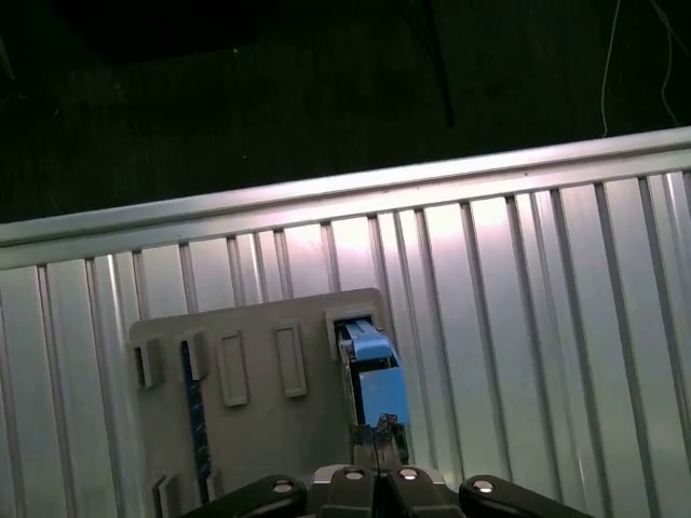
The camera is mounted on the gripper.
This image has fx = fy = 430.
Input: How much distance separates the camera from the blue rail at (373,372)?
Output: The estimated depth of the blue rail at (373,372) from the camera is 19.9 cm.
Input: Pixel (576,24) — depth?
Output: Pixel (576,24) lies at roughly 124.6 cm from the camera.
Input: Measure how much further back pixel (391,37) is relative to pixel (286,380).
Output: The distance from the camera to pixel (391,37) minus the distance to pixel (286,380) comes out to 86.2 cm.
Input: Is pixel (66,40) or pixel (159,496) the nearer one?
Output: In the comparison between pixel (66,40) and pixel (159,496), the closer to the camera is pixel (159,496).
Input: what is distance of pixel (61,87) to the camera
Output: From the lens, pixel (61,87) is about 116.4 cm away.
Input: What's the distance from my viewpoint to pixel (435,417)?
Output: The photo places pixel (435,417) at a depth of 35.4 cm.
